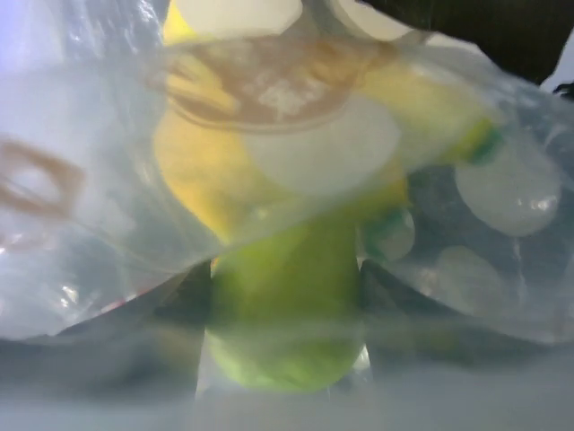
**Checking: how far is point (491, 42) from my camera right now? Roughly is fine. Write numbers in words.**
ten centimetres

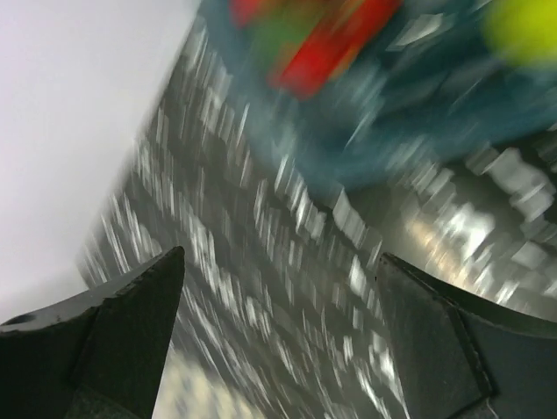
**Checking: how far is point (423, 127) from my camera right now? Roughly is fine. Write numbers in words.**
twenty-eight centimetres

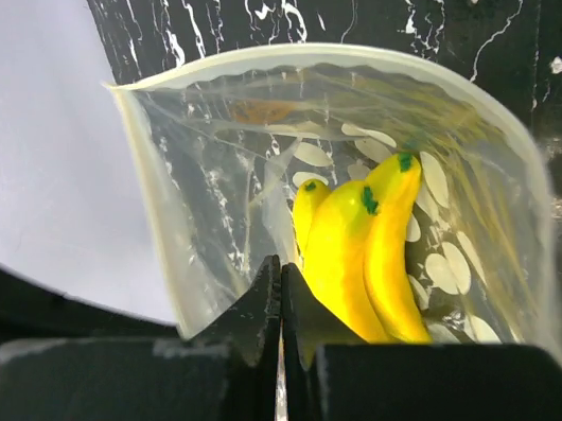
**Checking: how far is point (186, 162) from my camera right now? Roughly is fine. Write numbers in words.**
fifty-four centimetres

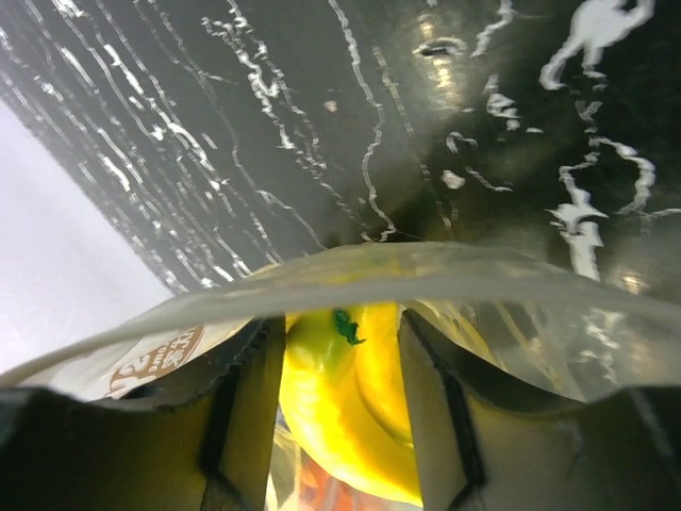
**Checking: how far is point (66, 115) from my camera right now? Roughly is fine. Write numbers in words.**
thirty-seven centimetres

